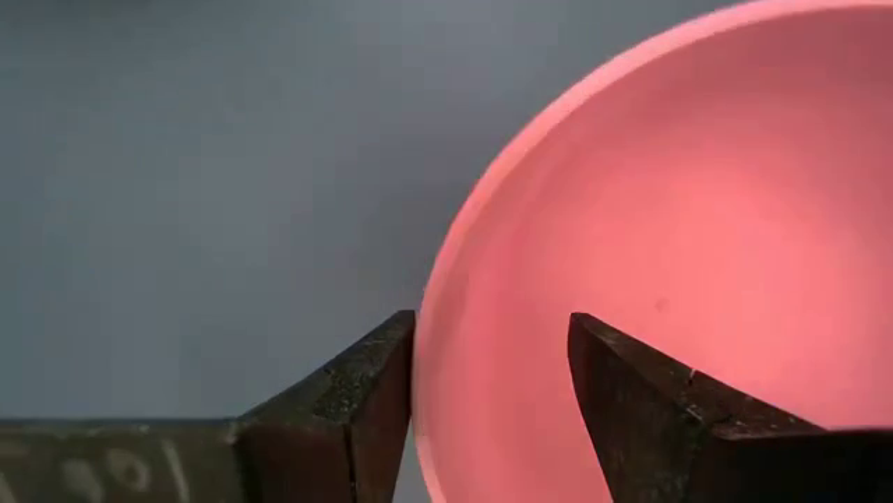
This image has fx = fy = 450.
| the pink bowl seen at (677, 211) in-plane end effector correction | 0.05m right, 0.02m up |
| the pink bowl forward offset from the fingertips along the gripper's pointing direction | 0.03m |
